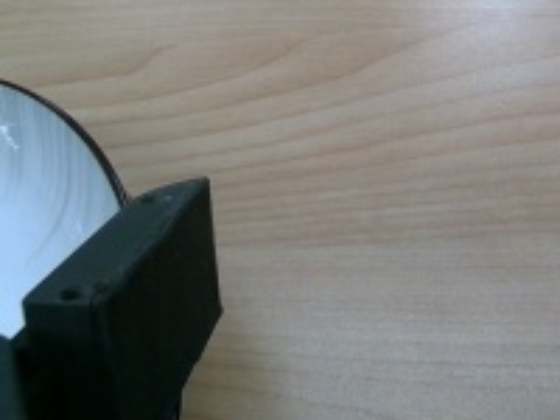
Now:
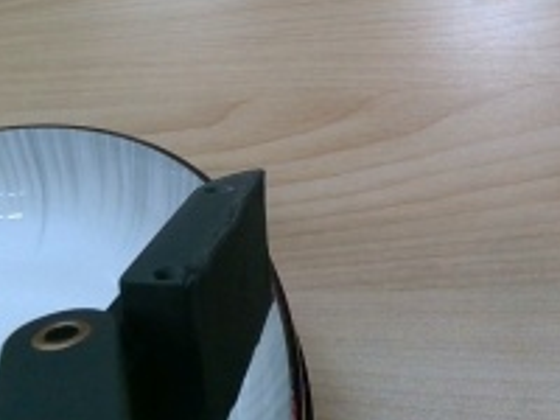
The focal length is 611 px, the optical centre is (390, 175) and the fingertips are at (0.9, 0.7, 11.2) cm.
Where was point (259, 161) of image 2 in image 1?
[177, 110]
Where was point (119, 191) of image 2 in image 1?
out of view
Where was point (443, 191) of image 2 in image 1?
[371, 139]
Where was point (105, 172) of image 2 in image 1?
out of view
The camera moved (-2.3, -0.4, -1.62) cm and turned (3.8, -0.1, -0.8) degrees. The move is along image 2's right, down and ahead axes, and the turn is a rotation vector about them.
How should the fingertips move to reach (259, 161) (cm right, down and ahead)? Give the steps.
Match in image 1: (177, 110)
Lens distortion: small
Without the rotation = (177, 110) rotated by (-3.8, 0.1, 0.8) degrees = (180, 148)
Parallax in x = 180 - 259 = -79 px
Pixels from centre = 180 - 390 = -210 px
Depth = (focal length · move right - pixels from centre · move ahead) / parallax = (611 · (-2.3) - (-210) · (-1.62)) / (-79) = (-1405.3 - 340.2) / (-79) = -1745.5 / (-79) = 22.1 cm
Right of the camera = (x - centre x) · depth / focal length = (259 - 390) · 22.1 / 611 = -4.7 cm
Down from the camera = (y - centre y) · depth / focal length = (161 - 175) · 22.1 / 611 = -0.5 cm
Offset = (right, down, depth) - fingertips = (-4.7, -0.5, 22.1) - (0.9, 0.7, 11.2) = (-5.6, -1.2, 10.9) cm
Between the fingers? no
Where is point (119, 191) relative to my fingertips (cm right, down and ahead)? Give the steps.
Match in image 1: out of view, so can't triangulate
Depth by eye ≈ 16.4 cm
Right of the camera = (x - centre x) · depth / focal length = (119 - 390) · 16.4 / 611 = -7.3 cm
Down from the camera = (y - centre y) · depth / focal length = (191 - 175) · 16.4 / 611 = 0.4 cm
Offset = (right, down, depth) - fingertips = (-7.3, 0.4, 16.4) - (0.9, 0.7, 11.2) = (-8.2, -0.3, 5.2) cm
Between the fingers? no
